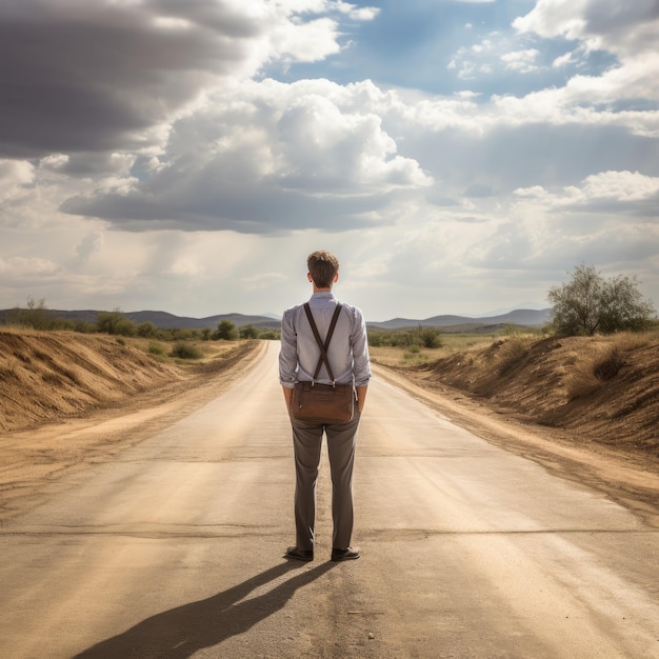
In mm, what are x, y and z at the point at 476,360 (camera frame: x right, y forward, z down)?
(7092, 37938, 1500)

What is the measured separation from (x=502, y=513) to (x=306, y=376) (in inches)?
126

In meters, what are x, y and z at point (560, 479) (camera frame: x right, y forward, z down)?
(3.06, 10.40, 1.99)

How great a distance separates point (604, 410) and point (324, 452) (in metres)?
9.63

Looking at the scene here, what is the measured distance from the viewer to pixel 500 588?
548 cm

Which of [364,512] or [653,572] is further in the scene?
[364,512]

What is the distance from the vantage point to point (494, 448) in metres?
13.5

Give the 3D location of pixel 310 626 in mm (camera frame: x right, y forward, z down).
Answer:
(-116, 4691, 1776)

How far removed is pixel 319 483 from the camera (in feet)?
30.9

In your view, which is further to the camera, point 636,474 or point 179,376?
point 179,376

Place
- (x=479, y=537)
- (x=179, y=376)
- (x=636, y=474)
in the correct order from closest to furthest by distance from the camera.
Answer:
(x=479, y=537), (x=636, y=474), (x=179, y=376)

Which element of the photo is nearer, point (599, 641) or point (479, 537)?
point (599, 641)

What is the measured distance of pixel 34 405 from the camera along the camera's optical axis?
817 inches

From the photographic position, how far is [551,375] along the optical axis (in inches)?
1029

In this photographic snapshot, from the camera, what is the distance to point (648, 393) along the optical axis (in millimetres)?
18156

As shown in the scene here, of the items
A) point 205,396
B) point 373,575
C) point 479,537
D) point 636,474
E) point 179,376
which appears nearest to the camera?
point 373,575

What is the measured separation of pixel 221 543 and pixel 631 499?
5.06 m

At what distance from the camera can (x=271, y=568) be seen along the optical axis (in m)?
5.91

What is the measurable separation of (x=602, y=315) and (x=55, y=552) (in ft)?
107

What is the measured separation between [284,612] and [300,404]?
5.02 feet

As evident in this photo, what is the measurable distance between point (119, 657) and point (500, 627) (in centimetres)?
222

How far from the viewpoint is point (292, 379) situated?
6.02 meters

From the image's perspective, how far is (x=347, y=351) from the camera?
19.8 feet
